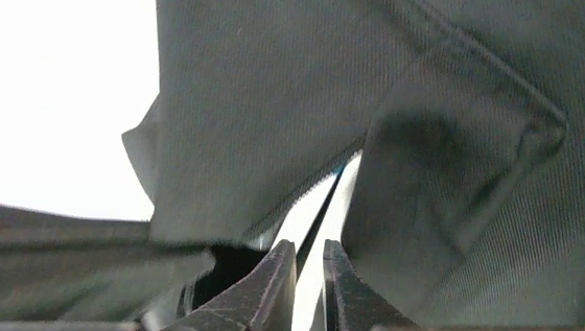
3D distance between the spot at pixel [516, 275] and the spot at pixel [504, 129]:
5.3 cm
Euclidean distance the spot at pixel [344, 287] to the spot at pixel [207, 90]:
7.7 cm
depth reading for the spot at pixel [579, 240]:
13.1 cm
Euclidean the spot at pixel [579, 240]–the spot at pixel [576, 30]:
6.3 cm
the spot at pixel [576, 30] distance to camera:
12.2 cm
closer to viewer the spot at pixel [516, 275] vs the spot at pixel [344, 287]:
the spot at pixel [344, 287]
the spot at pixel [504, 129] camera depth:
12.2 cm
the spot at pixel [506, 90] range from camera:
12.6 cm
